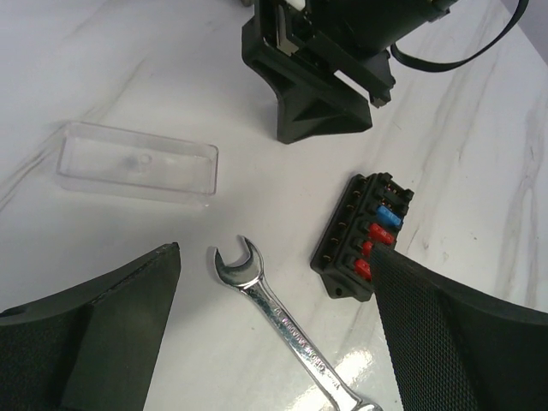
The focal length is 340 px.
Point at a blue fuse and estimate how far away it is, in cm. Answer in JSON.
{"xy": [387, 217], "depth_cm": 24.7}
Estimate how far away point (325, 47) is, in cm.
16.2
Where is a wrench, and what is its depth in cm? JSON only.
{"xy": [246, 277], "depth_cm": 22.3}
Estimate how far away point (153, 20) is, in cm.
26.7
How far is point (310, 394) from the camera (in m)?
0.222
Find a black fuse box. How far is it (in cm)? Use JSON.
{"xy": [372, 209], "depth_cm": 24.8}
